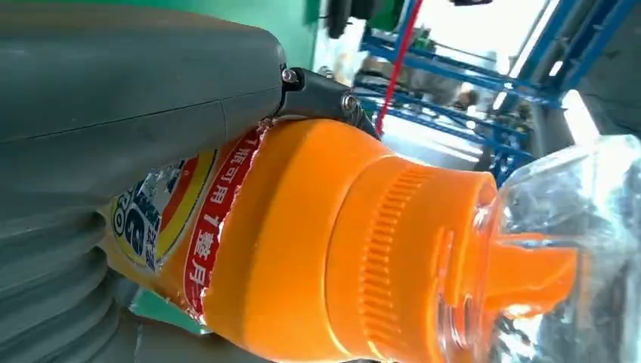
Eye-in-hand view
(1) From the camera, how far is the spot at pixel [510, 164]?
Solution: 2665 mm
